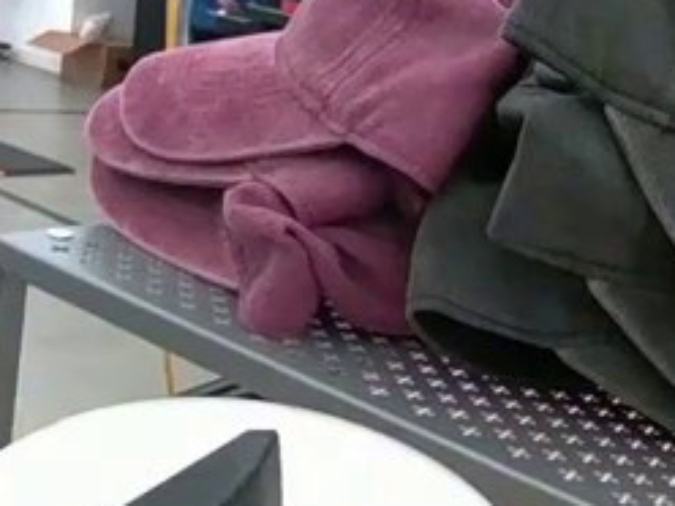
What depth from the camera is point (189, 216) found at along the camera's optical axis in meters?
0.353

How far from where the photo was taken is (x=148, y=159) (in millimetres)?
365

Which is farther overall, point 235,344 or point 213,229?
point 213,229

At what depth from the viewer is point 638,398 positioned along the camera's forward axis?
0.267 meters

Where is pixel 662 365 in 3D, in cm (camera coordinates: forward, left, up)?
(25.5, -9.8, -3.4)

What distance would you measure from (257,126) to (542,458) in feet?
0.529

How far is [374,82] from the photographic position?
29.8 centimetres

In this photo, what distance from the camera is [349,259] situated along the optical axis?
0.305 m

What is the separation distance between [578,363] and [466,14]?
12.1 centimetres

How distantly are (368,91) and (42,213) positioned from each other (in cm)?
363.1

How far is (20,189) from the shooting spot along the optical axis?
3.975 meters

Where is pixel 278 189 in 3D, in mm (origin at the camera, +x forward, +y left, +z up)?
(309, 19, 22)

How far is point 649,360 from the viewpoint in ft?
0.869

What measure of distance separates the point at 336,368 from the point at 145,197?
129mm

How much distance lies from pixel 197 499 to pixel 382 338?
23.0 cm

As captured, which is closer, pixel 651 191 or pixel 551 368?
pixel 651 191

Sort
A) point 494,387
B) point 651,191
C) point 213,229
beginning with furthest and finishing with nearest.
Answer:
1. point 213,229
2. point 494,387
3. point 651,191

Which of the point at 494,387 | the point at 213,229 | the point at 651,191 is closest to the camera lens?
the point at 651,191

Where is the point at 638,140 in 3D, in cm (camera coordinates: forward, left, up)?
(24.0, -8.3, 3.1)

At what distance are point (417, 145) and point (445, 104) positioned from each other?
16mm

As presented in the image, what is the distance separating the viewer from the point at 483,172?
28.5 centimetres

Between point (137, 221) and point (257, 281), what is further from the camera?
point (137, 221)

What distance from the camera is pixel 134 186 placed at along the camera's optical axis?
0.375 metres
